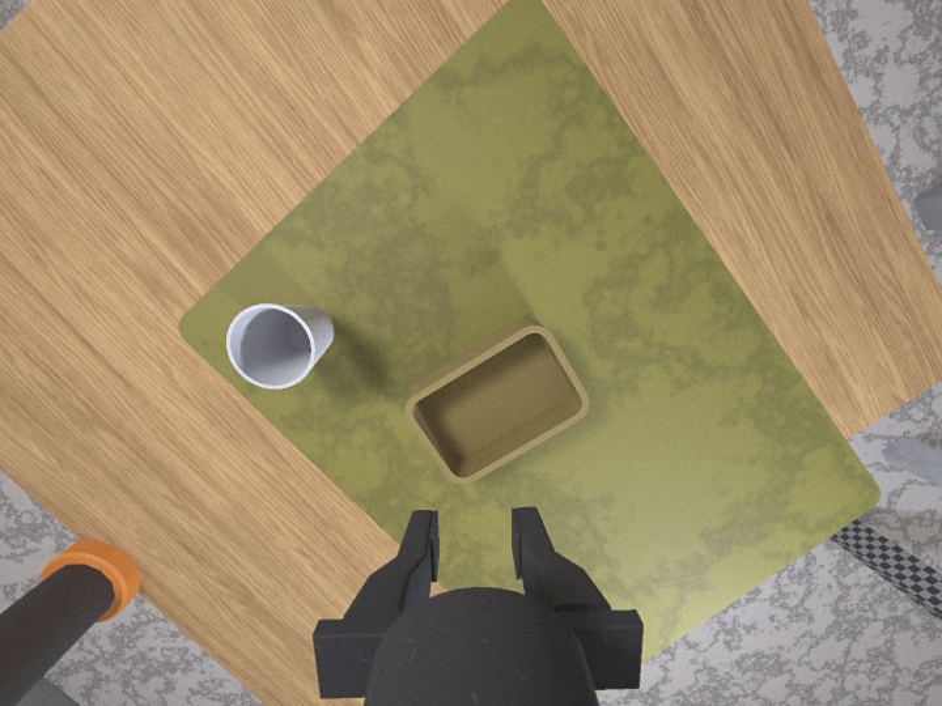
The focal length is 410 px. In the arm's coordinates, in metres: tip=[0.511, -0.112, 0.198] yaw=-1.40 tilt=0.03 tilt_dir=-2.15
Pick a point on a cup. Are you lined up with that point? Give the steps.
Cup: at (278, 343)
Going straight down, the gripper lands at: (465, 371)
Offset right in the image ≈ -0.174 m
Offset up in the image ≈ 0.039 m
Image right, in the arm's axes = (cos(yaw), sin(yaw)) = (cos(-1.40), sin(-1.40)) = (0.170, -0.985)
Image up, in the arm's axes = (-sin(yaw), cos(yaw)) = (0.985, 0.170)
Move = offset right × image right + offset up × image up = -0.174 × (0.170, -0.985) + 0.039 × (0.985, 0.170) = (0.009, 0.178) m
Goal = tip + move = (0.511, -0.112) + (0.009, 0.178) = (0.520, 0.066) m
Length of the move = √(0.009² + 0.178²) = 0.178 m
Lined up (within 0.02 m)? 0.178 ≥ 0.02, so no
